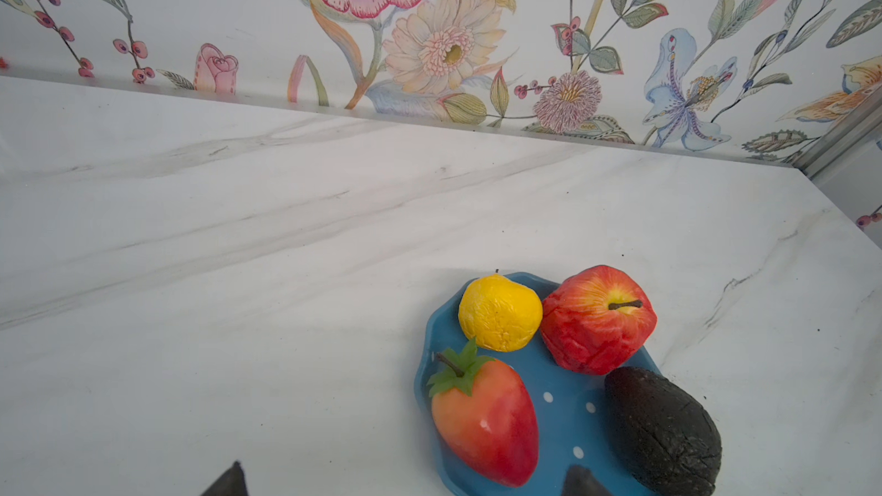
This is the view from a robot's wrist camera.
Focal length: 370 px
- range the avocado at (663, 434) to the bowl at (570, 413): 0.061 m
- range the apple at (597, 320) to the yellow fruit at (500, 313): 0.062 m
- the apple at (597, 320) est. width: 0.074 m
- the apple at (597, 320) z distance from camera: 0.243 m
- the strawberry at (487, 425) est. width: 0.056 m
